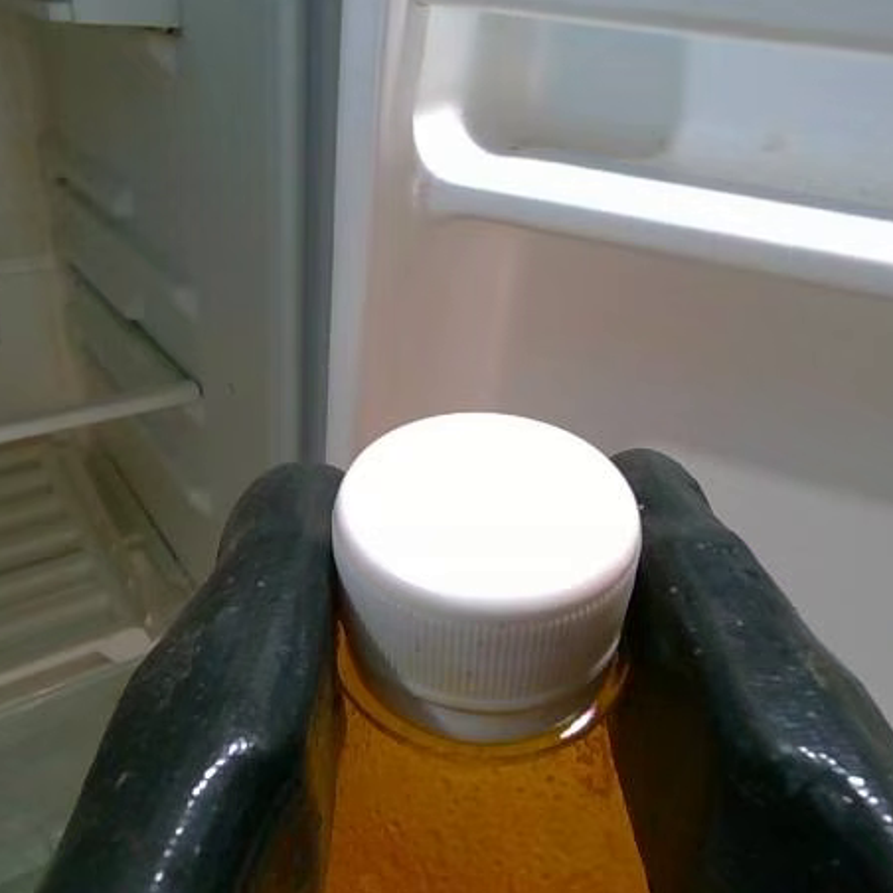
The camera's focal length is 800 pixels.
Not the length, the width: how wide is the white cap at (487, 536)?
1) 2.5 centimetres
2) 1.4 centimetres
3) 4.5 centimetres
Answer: 1)
